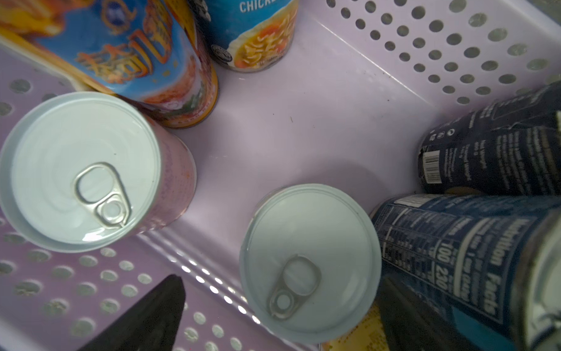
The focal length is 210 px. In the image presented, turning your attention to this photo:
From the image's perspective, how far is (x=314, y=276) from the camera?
4.31 inches

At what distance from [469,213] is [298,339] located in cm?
10.2

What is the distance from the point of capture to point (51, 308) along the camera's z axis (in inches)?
3.53

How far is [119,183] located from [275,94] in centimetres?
12.5

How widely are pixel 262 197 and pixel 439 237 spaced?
0.375 feet

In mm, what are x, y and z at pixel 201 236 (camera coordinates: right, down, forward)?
(-63, 45, 163)

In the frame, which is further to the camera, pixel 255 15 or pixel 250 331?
pixel 250 331

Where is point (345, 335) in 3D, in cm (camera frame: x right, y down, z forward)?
(4.3, 9.8, 13.8)

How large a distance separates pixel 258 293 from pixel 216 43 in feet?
0.498

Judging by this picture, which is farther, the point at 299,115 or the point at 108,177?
the point at 299,115

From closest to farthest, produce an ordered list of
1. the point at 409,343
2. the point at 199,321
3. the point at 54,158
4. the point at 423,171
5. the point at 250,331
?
the point at 409,343, the point at 54,158, the point at 199,321, the point at 250,331, the point at 423,171

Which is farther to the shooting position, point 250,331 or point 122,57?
point 250,331

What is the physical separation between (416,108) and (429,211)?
107 mm

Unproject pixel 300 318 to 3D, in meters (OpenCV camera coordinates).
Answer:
(0.010, 0.069, 0.108)

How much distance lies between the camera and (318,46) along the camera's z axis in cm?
18.2

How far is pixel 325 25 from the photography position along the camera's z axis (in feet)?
0.603

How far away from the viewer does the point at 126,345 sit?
0.065 m

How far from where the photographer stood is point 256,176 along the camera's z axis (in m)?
0.169

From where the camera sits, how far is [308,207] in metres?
0.112

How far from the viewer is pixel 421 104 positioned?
18.8cm

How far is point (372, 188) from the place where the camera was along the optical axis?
0.579 feet

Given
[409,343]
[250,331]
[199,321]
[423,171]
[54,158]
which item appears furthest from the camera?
[423,171]

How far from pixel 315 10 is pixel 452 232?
0.186 metres
